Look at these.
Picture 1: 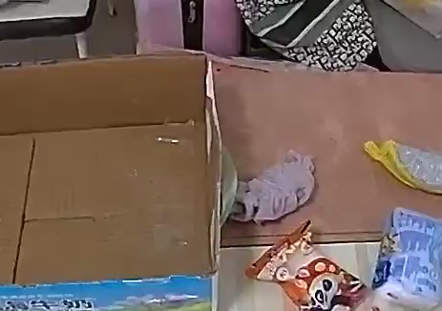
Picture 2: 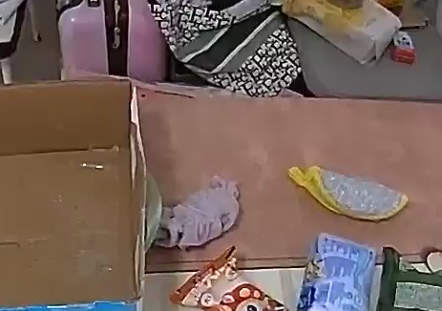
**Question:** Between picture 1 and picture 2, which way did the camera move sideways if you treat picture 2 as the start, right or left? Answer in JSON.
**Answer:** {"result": "left"}

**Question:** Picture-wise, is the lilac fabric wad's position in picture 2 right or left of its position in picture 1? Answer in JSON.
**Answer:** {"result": "left"}

